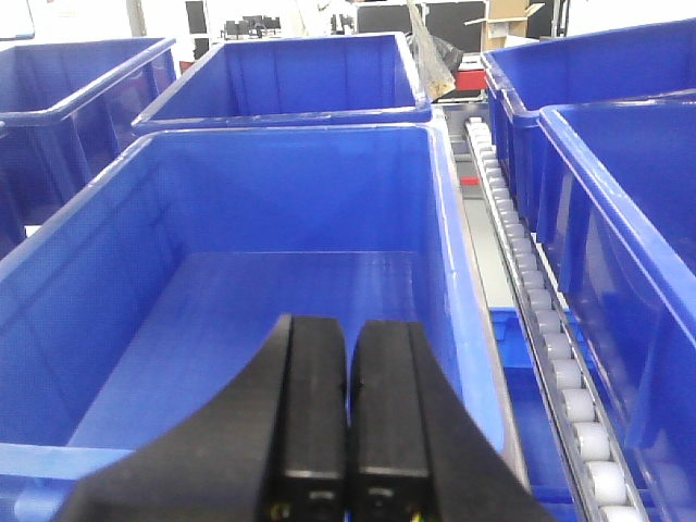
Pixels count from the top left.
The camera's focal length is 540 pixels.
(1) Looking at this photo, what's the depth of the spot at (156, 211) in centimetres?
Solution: 59.8 cm
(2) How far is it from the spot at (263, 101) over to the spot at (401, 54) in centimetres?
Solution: 34.3 cm
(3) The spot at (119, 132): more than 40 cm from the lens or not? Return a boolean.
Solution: true
